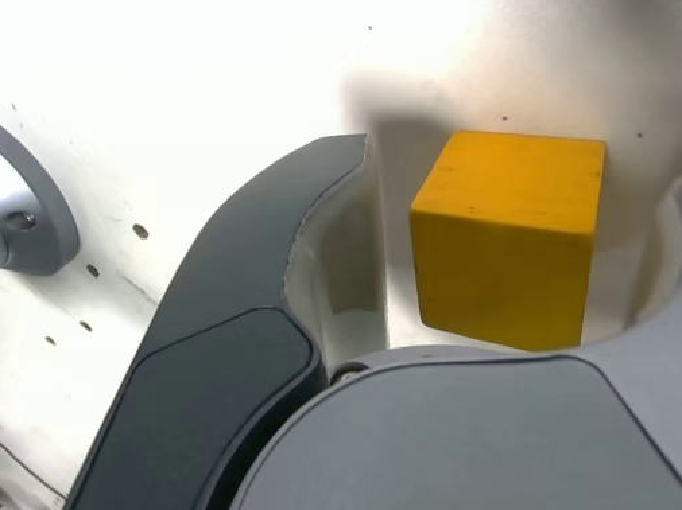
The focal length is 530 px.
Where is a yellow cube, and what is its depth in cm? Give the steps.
Location: (503, 214)
Edge pixels: (411, 225), (592, 249)
Size in pixels = sqrt((592 - 411)^2 + (249 - 225)^2) = 183 px
True size: about 3.9 cm
Depth = focal length * true size / size in pixels = 530 * 3.9 / 183 = 11.3 cm
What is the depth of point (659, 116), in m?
0.13
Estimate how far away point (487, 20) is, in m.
0.13
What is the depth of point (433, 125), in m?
0.15
